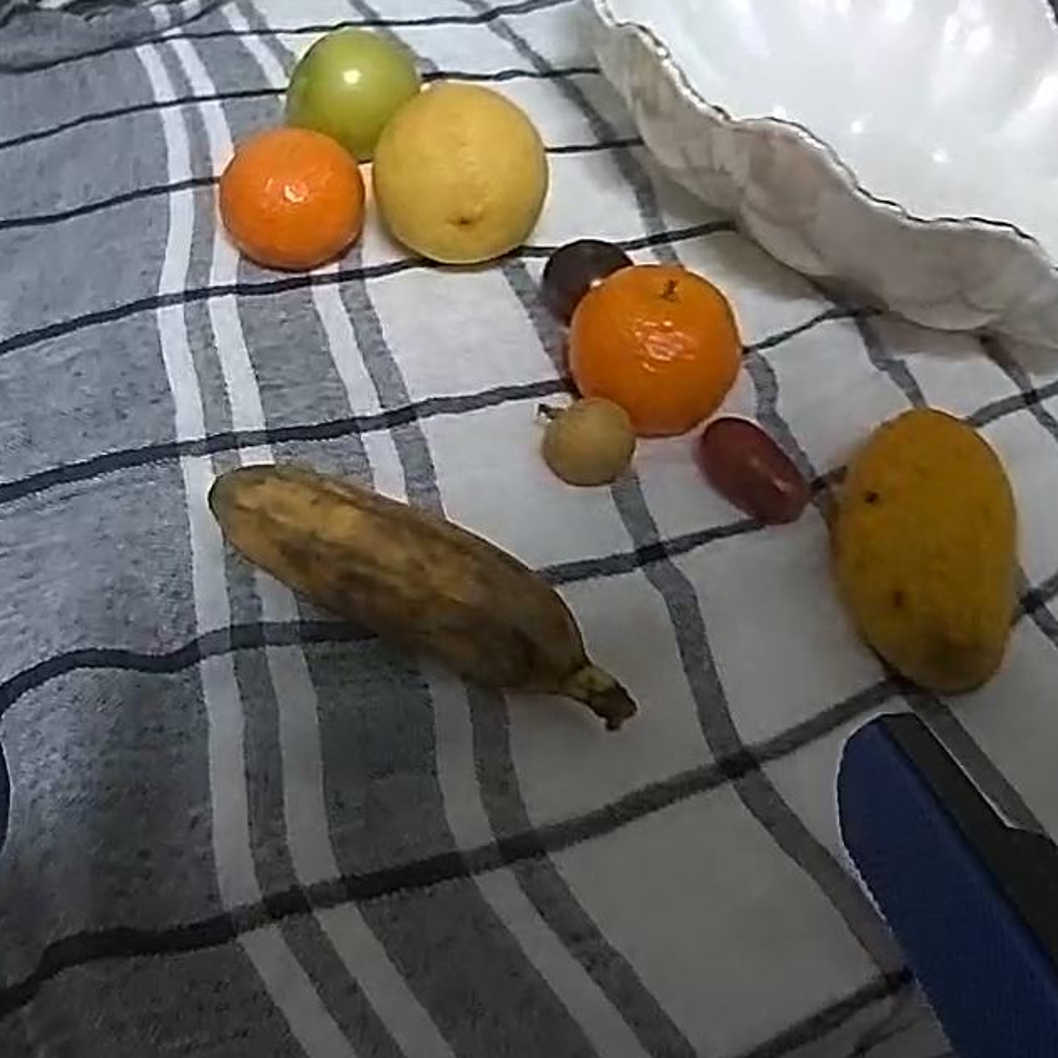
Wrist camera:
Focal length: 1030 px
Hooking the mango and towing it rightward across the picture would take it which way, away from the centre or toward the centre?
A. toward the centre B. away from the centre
B.
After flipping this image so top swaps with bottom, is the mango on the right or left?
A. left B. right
B.
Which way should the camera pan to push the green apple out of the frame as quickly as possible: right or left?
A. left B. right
B.
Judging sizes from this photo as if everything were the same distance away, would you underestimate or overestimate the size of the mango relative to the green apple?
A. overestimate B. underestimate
A.
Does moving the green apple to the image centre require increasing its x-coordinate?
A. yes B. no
A.
